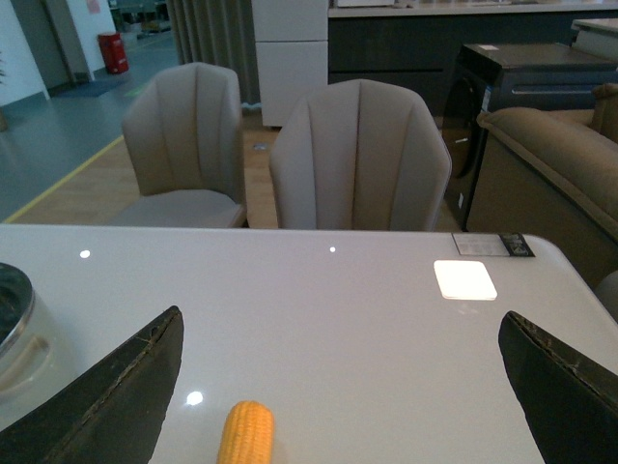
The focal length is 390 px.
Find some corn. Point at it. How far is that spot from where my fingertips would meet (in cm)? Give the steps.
Where the fingertips would meet: pixel (339, 323), depth ≈ 10.0 cm
Corn: pixel (247, 433), depth ≈ 37.2 cm
Ahead = object depth − fingertip depth = 37.2 − 10.0 = 27.2 cm
Right of the fingertips ≈ -6.8 cm
Down from the fingertips ≈ 16.9 cm
Distance = √(ahead² + right² + down²) = √(27.2² + (-6.8)² + 16.9²) = 32.7 cm
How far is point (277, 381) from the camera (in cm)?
49.1
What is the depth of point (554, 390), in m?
0.080
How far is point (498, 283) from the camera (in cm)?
66.1
